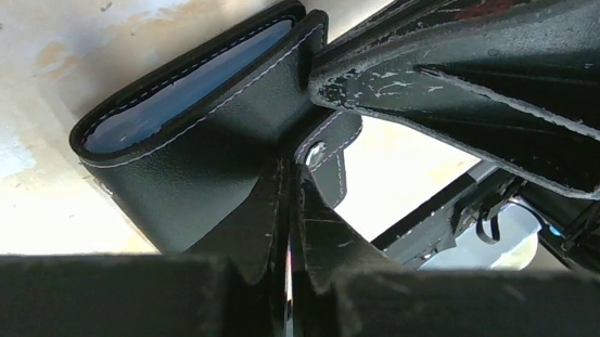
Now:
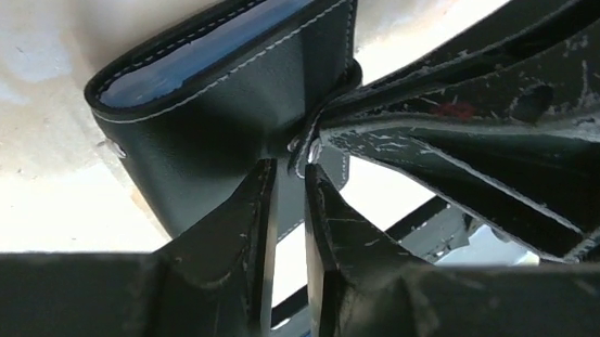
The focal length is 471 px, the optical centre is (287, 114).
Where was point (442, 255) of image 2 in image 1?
[429, 257]
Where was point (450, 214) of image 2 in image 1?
[436, 219]
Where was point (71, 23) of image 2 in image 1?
[28, 127]
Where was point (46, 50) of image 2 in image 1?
[7, 152]
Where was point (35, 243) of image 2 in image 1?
hidden
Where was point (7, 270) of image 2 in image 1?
on the gripper
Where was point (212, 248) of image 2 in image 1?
on the gripper
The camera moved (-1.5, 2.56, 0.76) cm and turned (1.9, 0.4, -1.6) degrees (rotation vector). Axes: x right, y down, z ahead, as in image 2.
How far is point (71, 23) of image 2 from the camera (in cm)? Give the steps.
Same point in image 1: (28, 127)
Lens distortion: small
Without the rotation = (28, 127) rotated by (-1.9, -0.4, 1.6) degrees = (23, 135)
Disparity in y = 135 - 23 = 112 px
Pixels from centre = 135 - 114 = 21 px
Depth = (focal length * move down - pixels from centre * move ahead) / disparity = (471 * 2.56 - 21 * 0.76) / 112 = (1205.76 - 15.96) / 112 = 1189.8 / 112 = 10.6 cm
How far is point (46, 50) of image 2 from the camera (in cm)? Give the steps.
Same point in image 1: (7, 152)
Lens distortion: small
Without the rotation = (7, 152) rotated by (-1.9, -0.4, 1.6) degrees = (1, 160)
Disparity in y = 160 - 50 = 110 px
Pixels from centre = 160 - 114 = 46 px
Depth = (focal length * move down - pixels from centre * move ahead) / disparity = (471 * 2.56 - 46 * 0.76) / 110 = (1205.76 - 34.96) / 110 = 1170.8 / 110 = 10.6 cm
